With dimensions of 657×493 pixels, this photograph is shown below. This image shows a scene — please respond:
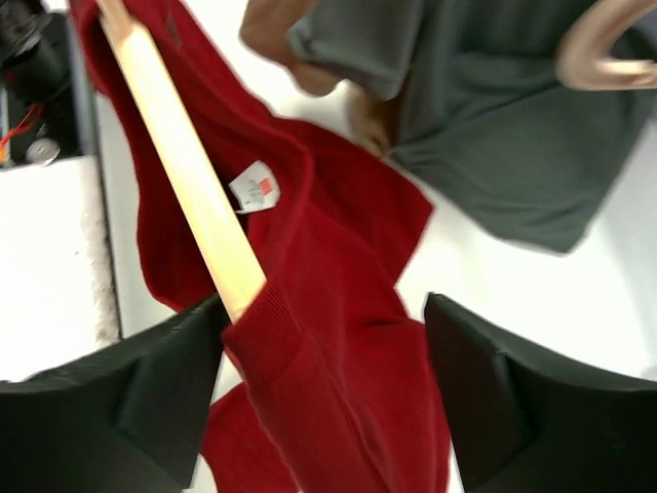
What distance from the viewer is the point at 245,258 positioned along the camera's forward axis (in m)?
0.11

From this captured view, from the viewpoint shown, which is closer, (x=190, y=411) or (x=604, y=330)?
(x=190, y=411)

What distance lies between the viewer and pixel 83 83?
456mm

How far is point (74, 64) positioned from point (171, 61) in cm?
43.2

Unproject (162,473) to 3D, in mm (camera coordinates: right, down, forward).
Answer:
(-37, 52, 92)

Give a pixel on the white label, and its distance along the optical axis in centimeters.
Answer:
(254,188), 16.4 centimeters

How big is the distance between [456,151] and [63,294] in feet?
1.48

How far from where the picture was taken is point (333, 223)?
39.4cm

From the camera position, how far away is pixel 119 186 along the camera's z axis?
0.43 metres

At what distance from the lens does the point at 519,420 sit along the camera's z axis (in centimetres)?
7.4

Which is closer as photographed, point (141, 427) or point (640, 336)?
point (141, 427)

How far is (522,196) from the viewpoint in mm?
471

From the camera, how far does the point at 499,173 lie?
0.48m

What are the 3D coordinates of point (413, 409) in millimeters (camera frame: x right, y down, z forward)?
(71, 133, 326)

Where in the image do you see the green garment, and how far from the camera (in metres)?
(512, 112), 0.515 metres

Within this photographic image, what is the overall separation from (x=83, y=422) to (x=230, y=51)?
51.3 centimetres

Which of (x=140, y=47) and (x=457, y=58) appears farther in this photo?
(x=457, y=58)

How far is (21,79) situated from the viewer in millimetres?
402

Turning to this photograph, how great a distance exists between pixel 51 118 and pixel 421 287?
44.2 cm
